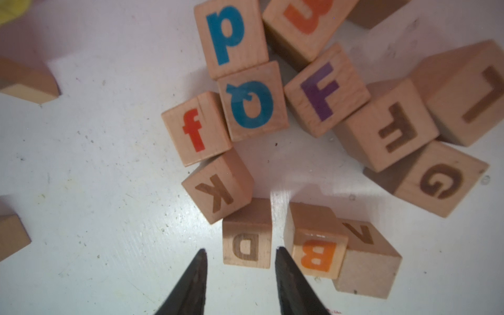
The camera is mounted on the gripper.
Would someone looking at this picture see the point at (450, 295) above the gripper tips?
no
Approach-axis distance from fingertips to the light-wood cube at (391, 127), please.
1.6 centimetres
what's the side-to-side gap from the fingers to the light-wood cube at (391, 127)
6.7 centimetres right
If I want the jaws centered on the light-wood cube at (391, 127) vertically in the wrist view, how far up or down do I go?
6.3 centimetres up
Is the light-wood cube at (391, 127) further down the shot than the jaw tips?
no
